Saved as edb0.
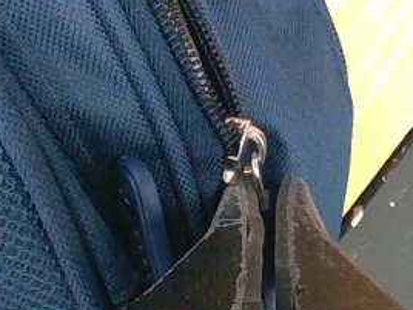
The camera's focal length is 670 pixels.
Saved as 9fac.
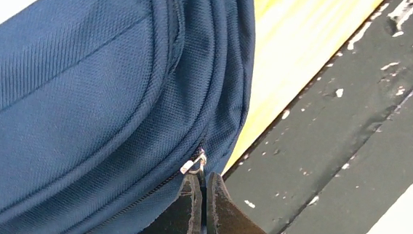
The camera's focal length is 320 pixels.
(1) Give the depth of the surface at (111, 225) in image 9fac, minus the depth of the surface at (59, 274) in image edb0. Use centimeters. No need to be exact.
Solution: 7 cm.
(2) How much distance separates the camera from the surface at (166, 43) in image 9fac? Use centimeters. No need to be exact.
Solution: 16 cm.
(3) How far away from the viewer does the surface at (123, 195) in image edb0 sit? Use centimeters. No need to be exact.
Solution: 13 cm.
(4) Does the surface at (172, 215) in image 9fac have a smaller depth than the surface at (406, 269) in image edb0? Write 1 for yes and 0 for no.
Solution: 1
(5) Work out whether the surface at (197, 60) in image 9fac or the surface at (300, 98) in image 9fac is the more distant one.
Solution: The surface at (300, 98) in image 9fac.
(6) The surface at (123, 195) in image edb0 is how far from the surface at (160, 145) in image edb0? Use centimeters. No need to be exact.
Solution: 1 cm.
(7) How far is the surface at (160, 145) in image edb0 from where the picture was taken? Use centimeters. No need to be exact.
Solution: 13 cm.
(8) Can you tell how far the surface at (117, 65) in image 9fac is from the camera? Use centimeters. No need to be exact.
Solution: 16 cm.
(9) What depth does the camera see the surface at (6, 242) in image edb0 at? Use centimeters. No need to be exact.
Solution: 12 cm.
